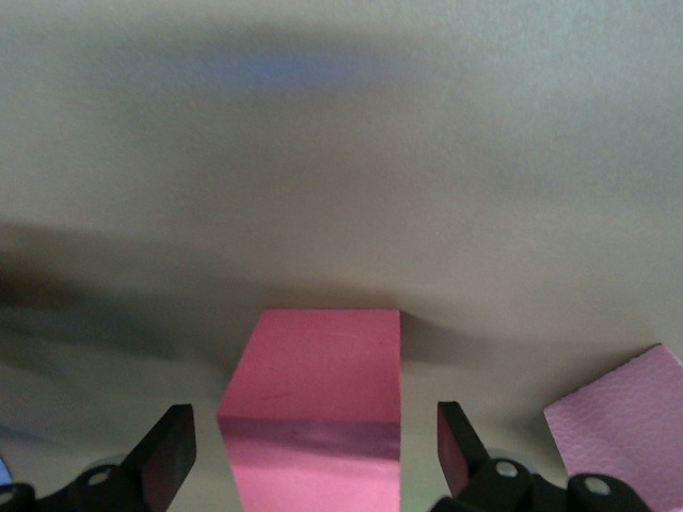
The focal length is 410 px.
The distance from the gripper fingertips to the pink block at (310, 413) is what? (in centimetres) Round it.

4 centimetres

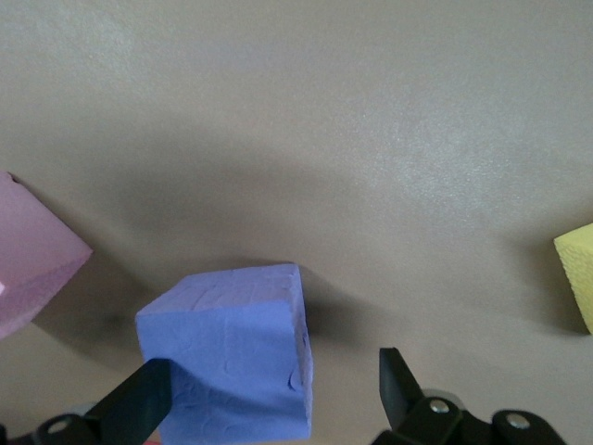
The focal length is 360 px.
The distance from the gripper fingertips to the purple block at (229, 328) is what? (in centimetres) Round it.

4 centimetres

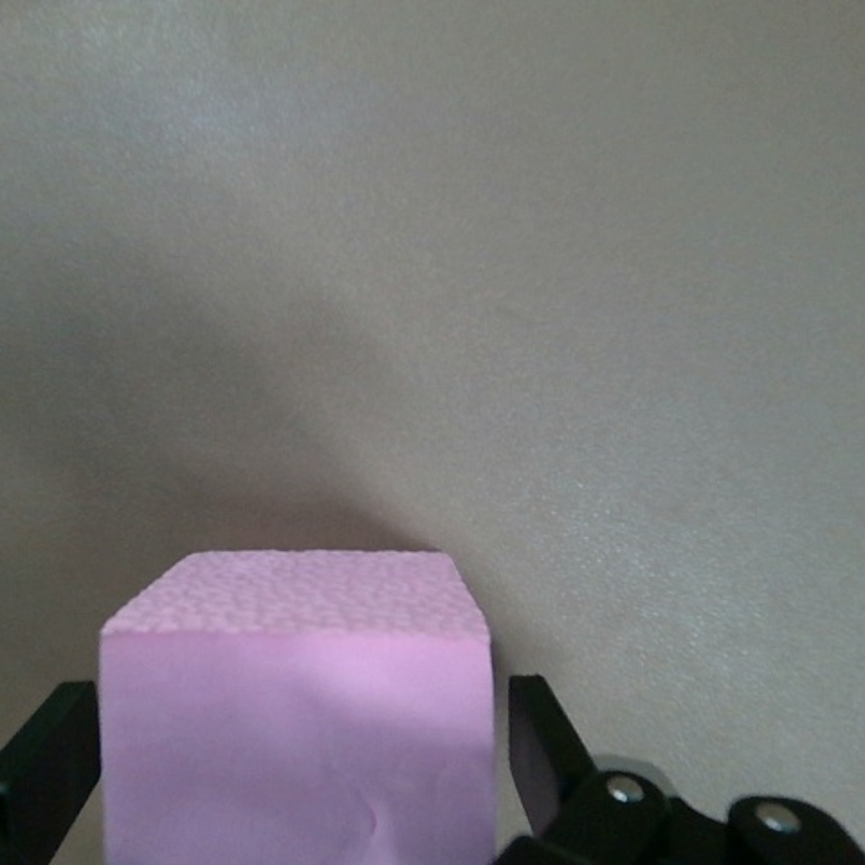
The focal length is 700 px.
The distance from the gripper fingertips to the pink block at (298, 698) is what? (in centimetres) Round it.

6 centimetres

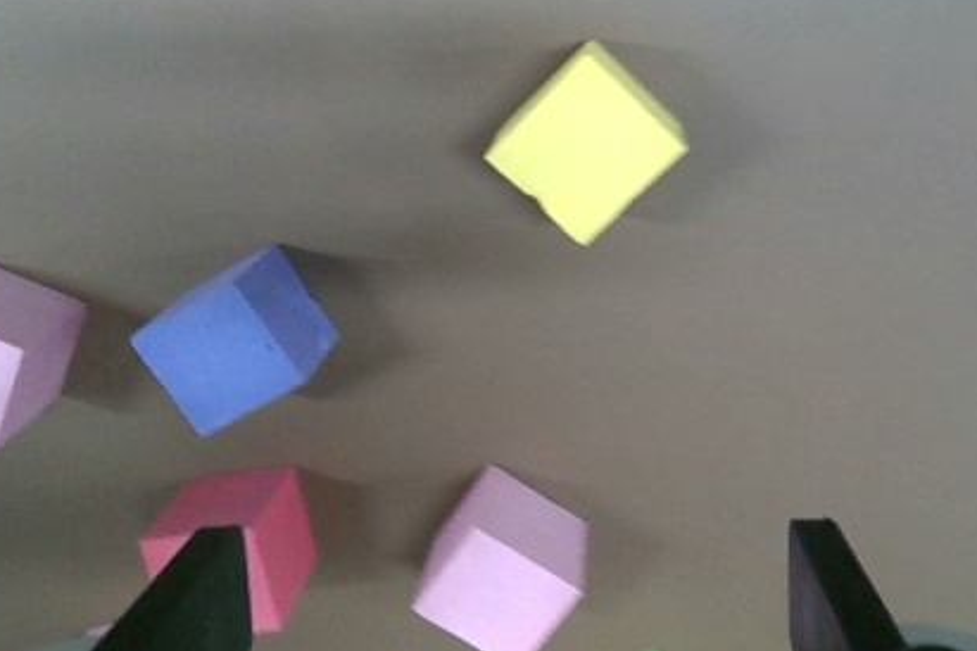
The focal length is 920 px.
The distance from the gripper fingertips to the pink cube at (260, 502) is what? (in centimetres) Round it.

35 centimetres

